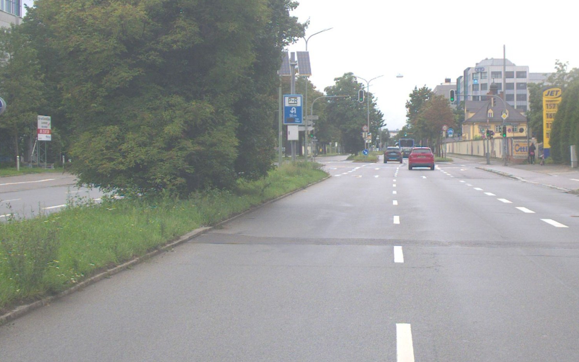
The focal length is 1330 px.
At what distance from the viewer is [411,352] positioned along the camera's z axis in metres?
10.0

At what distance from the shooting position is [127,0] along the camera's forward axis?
26.3 meters

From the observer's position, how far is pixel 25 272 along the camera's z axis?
40.0 ft

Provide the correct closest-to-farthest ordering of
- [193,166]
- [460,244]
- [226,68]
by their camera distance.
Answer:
[460,244], [193,166], [226,68]

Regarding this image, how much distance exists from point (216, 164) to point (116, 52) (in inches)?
152

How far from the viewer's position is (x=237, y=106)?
26.7 metres

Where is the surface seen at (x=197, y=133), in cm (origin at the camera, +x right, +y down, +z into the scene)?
(-179, -93, 2589)

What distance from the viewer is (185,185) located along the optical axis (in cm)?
2439

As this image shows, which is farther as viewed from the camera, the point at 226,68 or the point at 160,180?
the point at 226,68

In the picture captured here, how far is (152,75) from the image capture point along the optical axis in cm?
2545

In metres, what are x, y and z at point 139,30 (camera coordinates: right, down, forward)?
(-2.85, -2.85, 25.34)

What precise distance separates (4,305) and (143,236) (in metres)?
6.30

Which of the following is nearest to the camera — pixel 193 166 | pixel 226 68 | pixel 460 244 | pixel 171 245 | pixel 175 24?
pixel 171 245

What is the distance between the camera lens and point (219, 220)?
23.4 metres

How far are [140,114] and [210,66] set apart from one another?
200 centimetres

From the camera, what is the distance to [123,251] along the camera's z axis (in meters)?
15.9

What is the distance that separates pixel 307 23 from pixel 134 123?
25.7 feet

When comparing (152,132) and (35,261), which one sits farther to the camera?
(152,132)

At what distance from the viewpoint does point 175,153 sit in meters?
25.0

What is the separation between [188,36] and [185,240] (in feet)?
24.6

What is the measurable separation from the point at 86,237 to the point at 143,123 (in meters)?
9.22

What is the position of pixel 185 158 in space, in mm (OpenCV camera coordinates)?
(-1951, -421, 24861)
